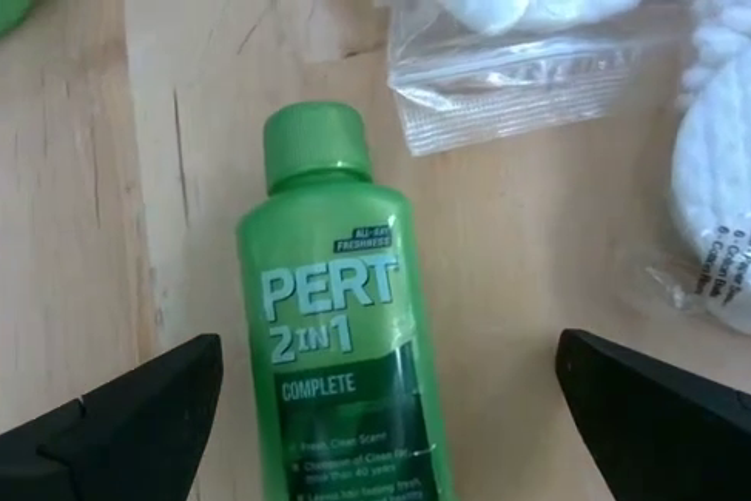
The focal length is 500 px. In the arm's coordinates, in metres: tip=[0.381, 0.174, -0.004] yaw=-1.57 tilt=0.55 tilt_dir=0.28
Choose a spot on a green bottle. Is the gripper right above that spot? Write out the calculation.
Green bottle: pixel (344, 347)
Going straight down, the gripper lands at: (402, 359)
Gap right in the image ~ -0.008 m
Gap up in the image ~ 0.002 m
Image right, in the arm's axes = (cos(yaw), sin(yaw)) = (cos(-1.57), sin(-1.57)) = (0.001, -1.000)
Image up, in the arm's axes = (-sin(yaw), cos(yaw)) = (1.000, 0.001)
Move = gap right * image right + gap up * image up = -0.008 * (0.001, -1.000) + 0.002 * (1.000, 0.001) = (0.002, 0.008) m
Target = tip + move = (0.381, 0.174) + (0.002, 0.008) = (0.383, 0.182) m
Length of the move = sqrt(0.002**2 + 0.008**2) = 0.008 m
Lined up (within 0.02 m)? 0.008 < 0.02, so yes
